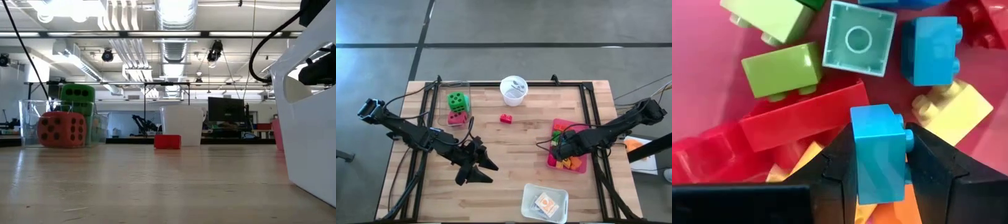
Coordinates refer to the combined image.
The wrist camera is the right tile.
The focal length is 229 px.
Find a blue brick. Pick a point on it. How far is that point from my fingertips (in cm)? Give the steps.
Where the fingertips would meet: at (887, 136), depth ≈ 10.9 cm
Blue brick: at (878, 150), depth ≈ 8.3 cm
Ahead = object depth - fingertip depth = 8.3 - 10.9 = -2.6 cm
Right of the fingertips ≈ -0.6 cm
Down from the fingertips ≈ 0.1 cm
Total distance = sqrt(ahead^2 + right^2 + down^2) = sqrt((-2.6)^2 + (-0.6)^2 + 0.1^2) = 2.7 cm
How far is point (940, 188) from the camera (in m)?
0.068
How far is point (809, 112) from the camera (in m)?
0.109
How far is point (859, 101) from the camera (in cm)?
11.1
